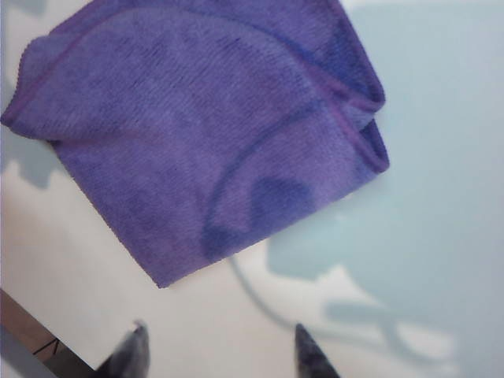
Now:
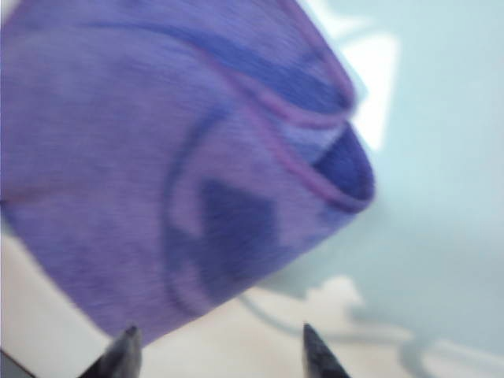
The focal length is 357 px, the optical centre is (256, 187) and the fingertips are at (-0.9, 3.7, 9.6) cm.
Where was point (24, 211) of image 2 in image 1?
[82, 154]
